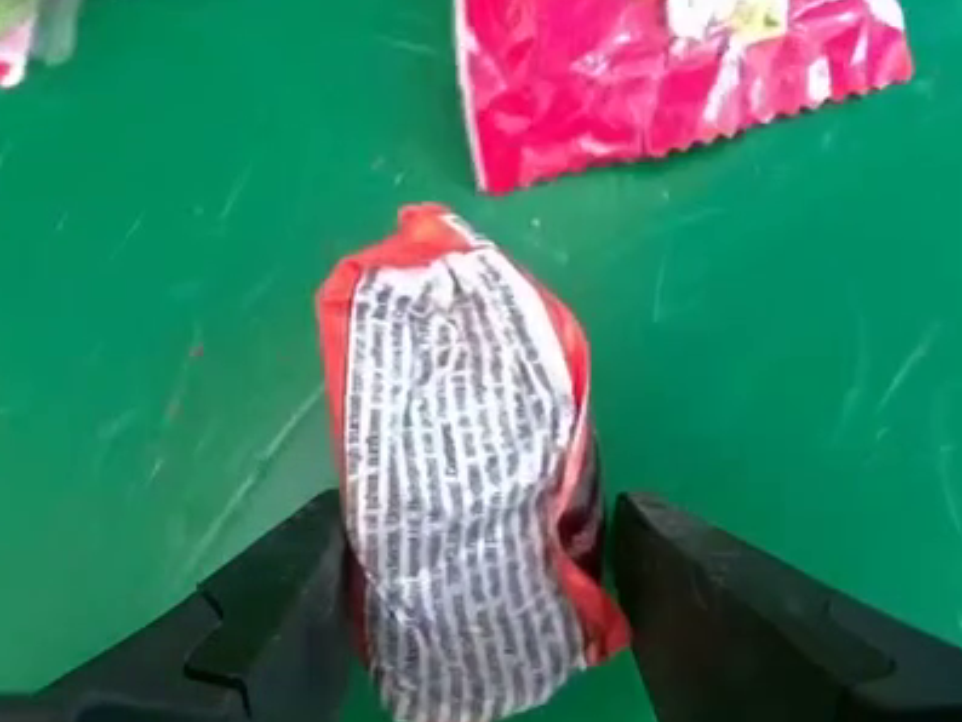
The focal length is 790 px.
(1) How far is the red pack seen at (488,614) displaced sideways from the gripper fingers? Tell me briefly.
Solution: My estimate is 0.4 cm left.
